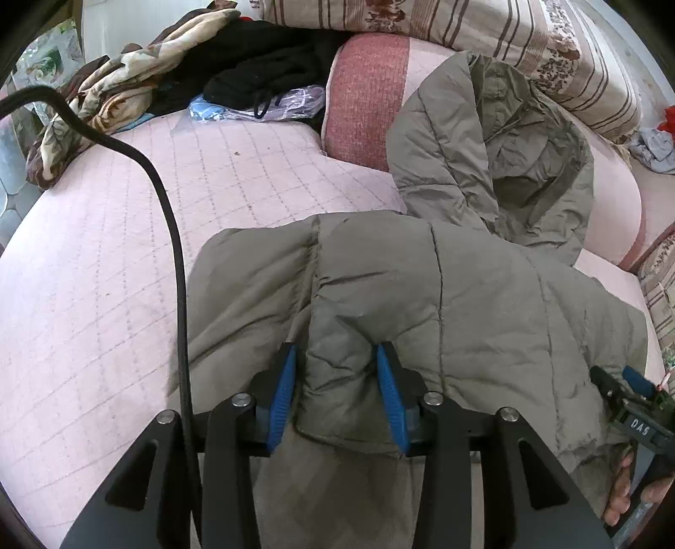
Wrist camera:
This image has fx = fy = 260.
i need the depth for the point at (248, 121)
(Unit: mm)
It's about 317 millimeters away.
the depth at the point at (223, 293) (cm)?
Roughly 12.3 centimeters from the viewpoint.
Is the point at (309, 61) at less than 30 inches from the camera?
yes
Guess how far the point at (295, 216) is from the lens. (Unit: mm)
It's about 242 millimeters away.
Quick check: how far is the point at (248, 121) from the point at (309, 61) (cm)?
I'd say 14.9 centimeters.
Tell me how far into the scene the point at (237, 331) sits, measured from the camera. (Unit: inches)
Around 4.7 inches.
